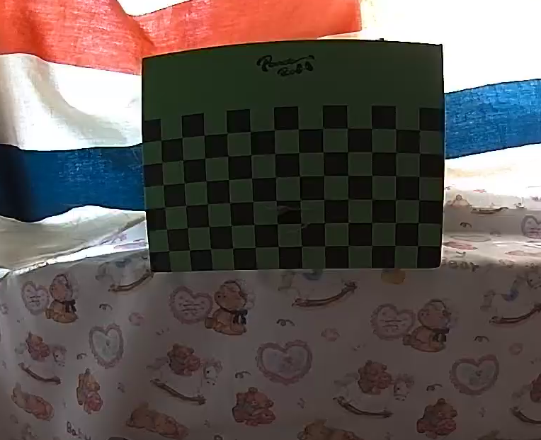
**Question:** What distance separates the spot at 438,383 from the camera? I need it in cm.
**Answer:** approximately 26.7 centimetres

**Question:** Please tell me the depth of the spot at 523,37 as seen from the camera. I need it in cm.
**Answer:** approximately 33.8 centimetres

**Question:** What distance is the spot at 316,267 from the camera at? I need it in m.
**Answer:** approximately 0.249 metres

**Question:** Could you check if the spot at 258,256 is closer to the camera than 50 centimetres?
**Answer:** yes

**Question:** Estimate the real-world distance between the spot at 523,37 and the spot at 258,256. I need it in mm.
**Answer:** approximately 325 millimetres

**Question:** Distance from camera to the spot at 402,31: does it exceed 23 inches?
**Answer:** no

